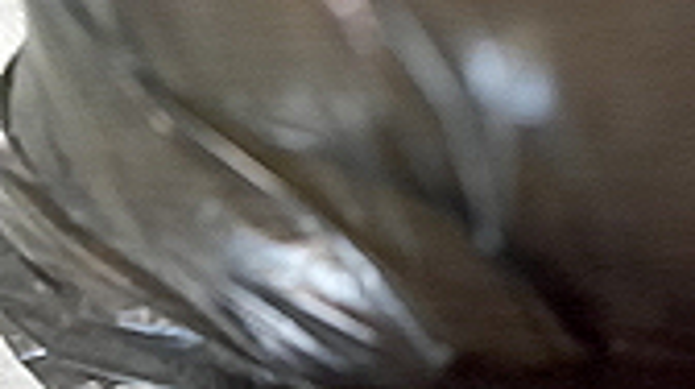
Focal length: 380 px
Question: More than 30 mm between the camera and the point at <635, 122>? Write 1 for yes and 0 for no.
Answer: 1

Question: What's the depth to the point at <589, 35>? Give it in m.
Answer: about 0.059 m

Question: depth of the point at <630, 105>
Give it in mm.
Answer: about 54 mm

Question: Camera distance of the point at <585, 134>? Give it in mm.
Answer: about 64 mm

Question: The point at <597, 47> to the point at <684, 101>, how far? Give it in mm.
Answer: about 15 mm

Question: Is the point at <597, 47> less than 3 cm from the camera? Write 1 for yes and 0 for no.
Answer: 0

